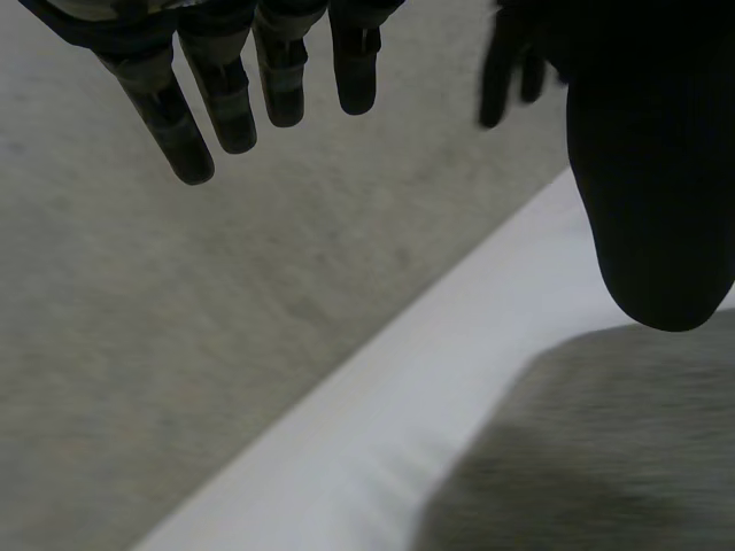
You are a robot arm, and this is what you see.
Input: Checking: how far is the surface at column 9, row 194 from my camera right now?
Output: 54.7 cm.
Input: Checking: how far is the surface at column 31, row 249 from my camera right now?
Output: 55.2 cm.
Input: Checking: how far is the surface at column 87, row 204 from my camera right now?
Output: 57.8 cm.
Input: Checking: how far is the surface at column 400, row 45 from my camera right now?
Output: 76.3 cm.
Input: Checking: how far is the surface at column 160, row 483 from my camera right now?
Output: 59.0 cm.
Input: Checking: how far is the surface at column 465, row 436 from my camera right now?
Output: 33.8 cm.
